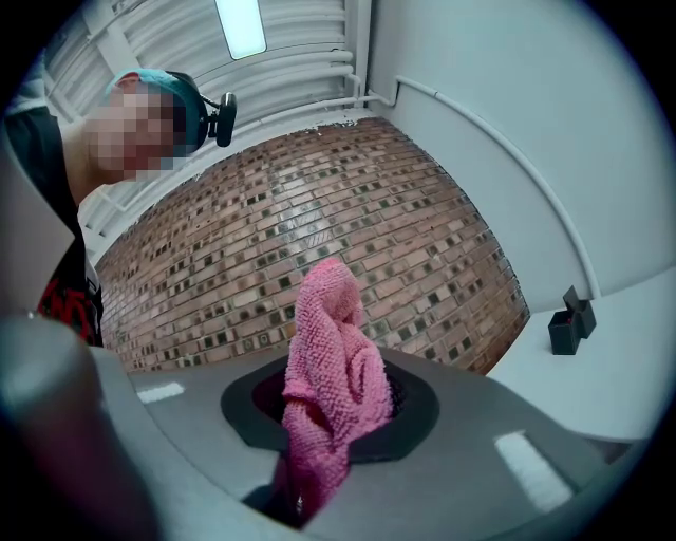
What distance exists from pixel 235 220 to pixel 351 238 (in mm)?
601

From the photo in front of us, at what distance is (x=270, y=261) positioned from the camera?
654 mm

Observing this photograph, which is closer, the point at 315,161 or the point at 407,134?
the point at 315,161

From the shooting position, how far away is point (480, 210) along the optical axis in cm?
72.6

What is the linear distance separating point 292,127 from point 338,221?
1.01 m

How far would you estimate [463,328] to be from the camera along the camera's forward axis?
548 millimetres

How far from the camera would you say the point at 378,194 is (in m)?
0.76

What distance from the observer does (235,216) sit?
0.74 m

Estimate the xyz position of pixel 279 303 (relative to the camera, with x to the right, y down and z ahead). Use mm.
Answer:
(-226, 154, 598)

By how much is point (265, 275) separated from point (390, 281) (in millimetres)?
515

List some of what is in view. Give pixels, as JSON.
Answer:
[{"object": "cloth", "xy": [327, 349]}]

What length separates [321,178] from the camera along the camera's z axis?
80.2 cm

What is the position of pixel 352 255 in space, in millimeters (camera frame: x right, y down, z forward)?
(64, -39, 659)

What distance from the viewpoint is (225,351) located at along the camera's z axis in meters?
0.53

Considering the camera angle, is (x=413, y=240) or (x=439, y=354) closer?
(x=439, y=354)

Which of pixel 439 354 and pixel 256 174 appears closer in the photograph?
pixel 439 354

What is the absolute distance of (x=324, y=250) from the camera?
2.185ft

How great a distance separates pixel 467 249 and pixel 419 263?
0.30 metres
